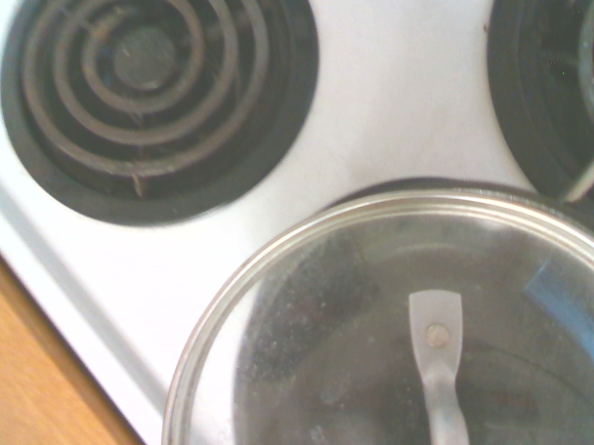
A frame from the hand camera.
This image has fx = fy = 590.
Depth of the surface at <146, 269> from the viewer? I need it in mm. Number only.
323

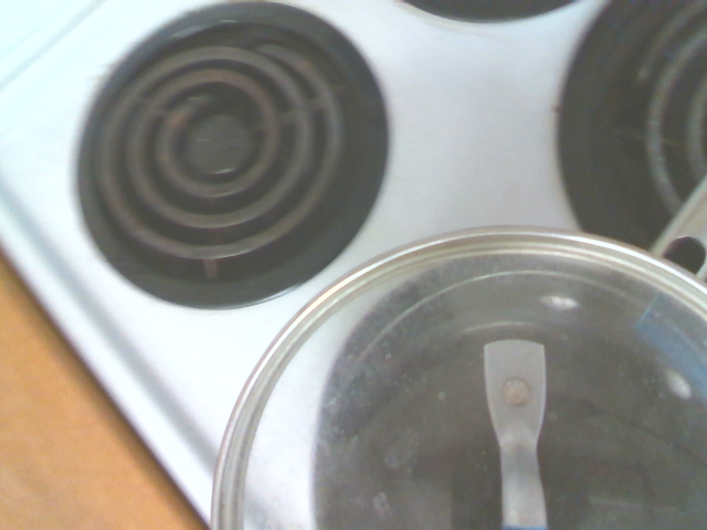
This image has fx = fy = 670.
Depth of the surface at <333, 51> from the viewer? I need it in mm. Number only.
387

